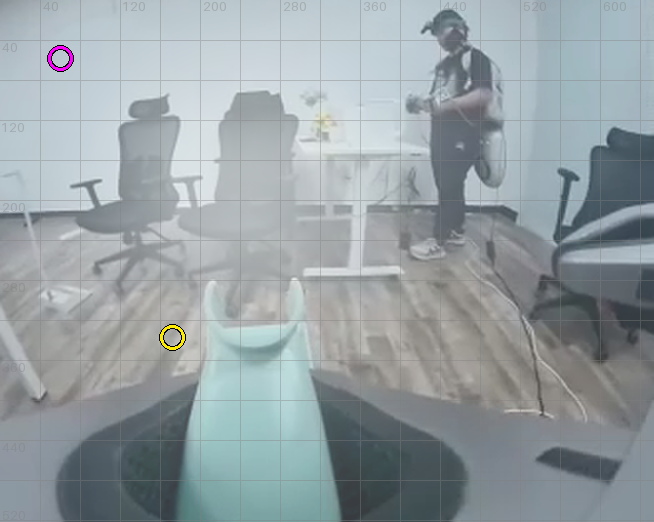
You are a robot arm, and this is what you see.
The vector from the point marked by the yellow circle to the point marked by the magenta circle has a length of 3.07 m.
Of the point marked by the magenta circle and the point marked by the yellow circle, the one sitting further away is the point marked by the magenta circle.
